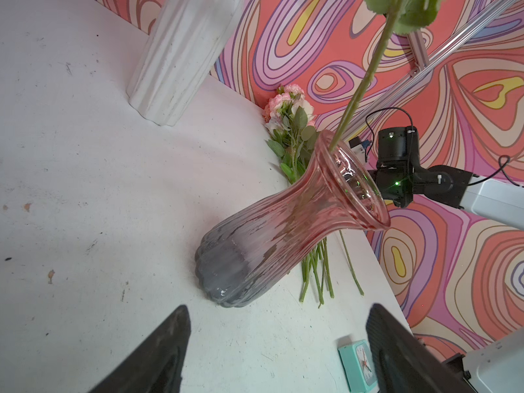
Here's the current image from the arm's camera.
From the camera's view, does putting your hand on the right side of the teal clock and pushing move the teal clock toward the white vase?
yes
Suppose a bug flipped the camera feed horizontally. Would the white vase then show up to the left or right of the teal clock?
right
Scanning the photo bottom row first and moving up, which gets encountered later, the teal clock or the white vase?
the white vase
